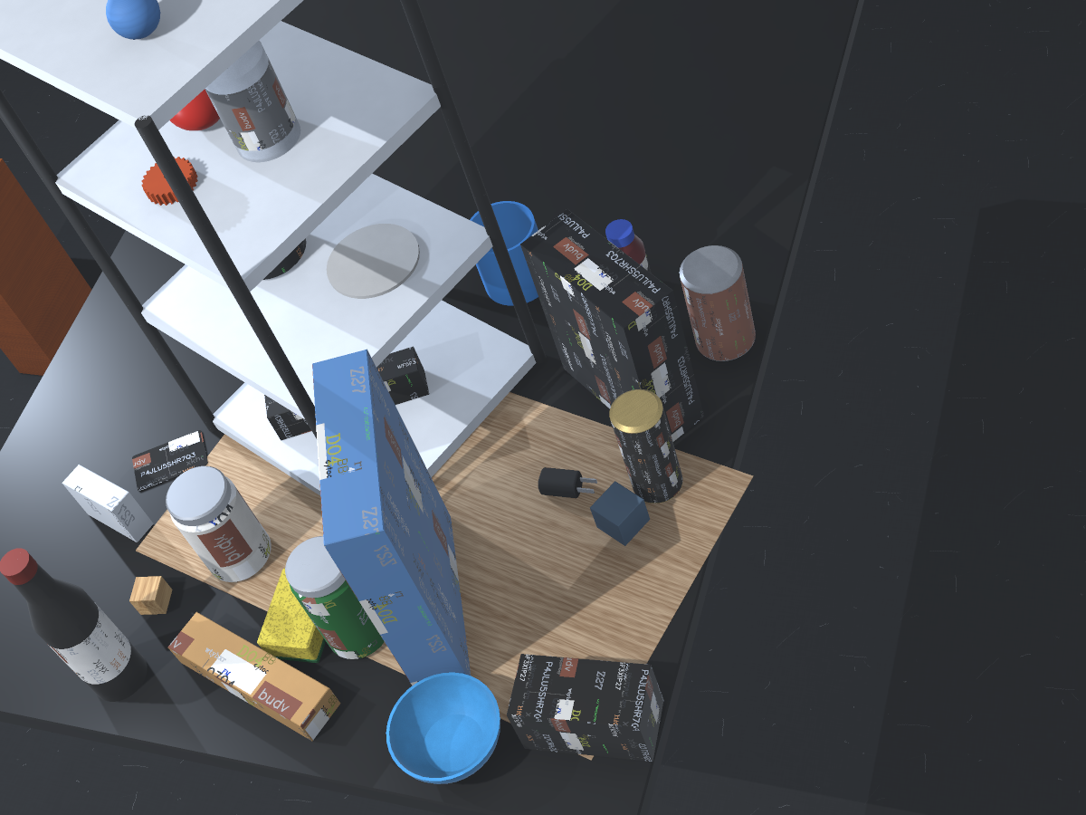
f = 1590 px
**Question:** Any idea how far the bowl at (443, 728) is from the point at (1005, 445)? Measure in m.
**Answer:** approximately 1.40 m

**Question:** Any idea how far the jar at (218, 523) is from the card at (169, 460)? Measure in m.
**Answer:** approximately 0.24 m

**Question:** Any idea how far the point at (440, 662) is from the bottle at (76, 629)? Measure in m.
**Answer:** approximately 0.36 m

**Question:** Any idea how far the point at (9, 333) is from the point at (573, 289)? Measure in m.
**Answer:** approximately 1.89 m

**Question:** Any idea how far the point at (386, 721) is from the point at (446, 546)? Measure in m.
**Answer:** approximately 0.18 m

**Question:** What is the depth value of the jar at (218, 523)? Measure in m.
**Answer:** approximately 1.62 m

